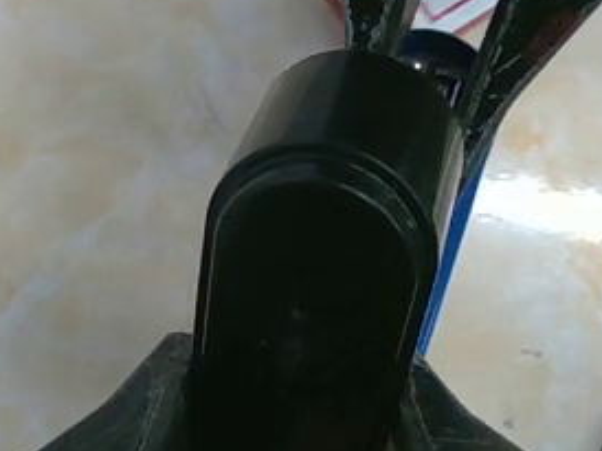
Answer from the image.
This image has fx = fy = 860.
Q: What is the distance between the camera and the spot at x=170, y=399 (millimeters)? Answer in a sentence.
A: Along the camera's viewing axis, the spot at x=170, y=399 is 111 mm out.
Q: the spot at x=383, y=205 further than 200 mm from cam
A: No
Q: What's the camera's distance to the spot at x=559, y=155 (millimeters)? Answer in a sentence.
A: The depth at the spot at x=559, y=155 is 292 mm.
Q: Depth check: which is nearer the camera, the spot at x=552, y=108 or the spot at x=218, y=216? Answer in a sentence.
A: When the spot at x=552, y=108 and the spot at x=218, y=216 are compared by distance to the camera, the closer is the spot at x=218, y=216.
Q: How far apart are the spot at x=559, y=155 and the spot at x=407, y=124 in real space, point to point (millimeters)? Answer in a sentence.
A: The real-world distance between the spot at x=559, y=155 and the spot at x=407, y=124 is approximately 203 mm.
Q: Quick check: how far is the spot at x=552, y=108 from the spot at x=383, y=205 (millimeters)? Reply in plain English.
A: Straight-line distance, the spot at x=552, y=108 to the spot at x=383, y=205: 219 mm.
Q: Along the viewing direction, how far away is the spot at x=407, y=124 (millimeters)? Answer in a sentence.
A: The camera is separated from the spot at x=407, y=124 by 103 mm.
